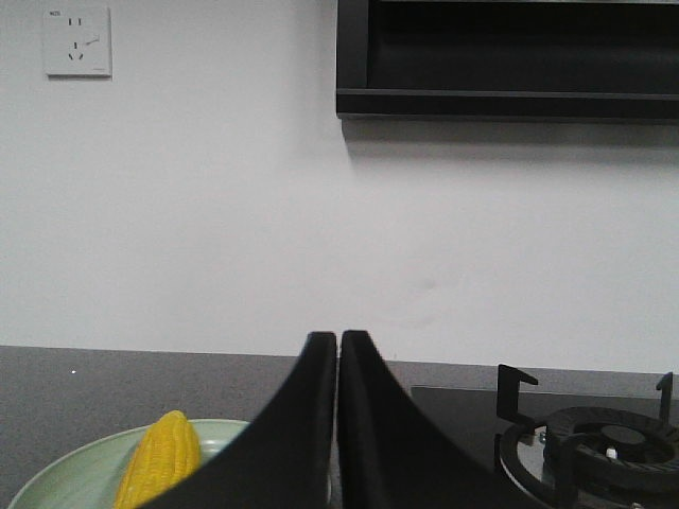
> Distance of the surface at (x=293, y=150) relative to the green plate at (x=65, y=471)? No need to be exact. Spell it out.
forty-six centimetres
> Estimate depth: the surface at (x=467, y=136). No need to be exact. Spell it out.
seventy centimetres
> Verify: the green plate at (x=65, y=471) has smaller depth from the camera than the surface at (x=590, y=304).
yes
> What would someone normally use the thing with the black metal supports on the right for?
Cooking food over heat
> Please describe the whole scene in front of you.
A dark speckled countertop runs along a plain white wall, with a white socket at the upper left and a black structure jutting out at the upper right. On the counter, a ridged yellow object sits on a pale green plate to the left, and a black stove burner is to the right. My dark gripper fingers reach up from the bottom of the view between them.
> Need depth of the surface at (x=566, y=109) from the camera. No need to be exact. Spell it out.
sixty centimetres
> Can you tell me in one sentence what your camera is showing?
I see a kitchen-like counter with a yellow item on a pale green plate at the left, a black gas burner at the right, and my dark gripper fingers in the middle.
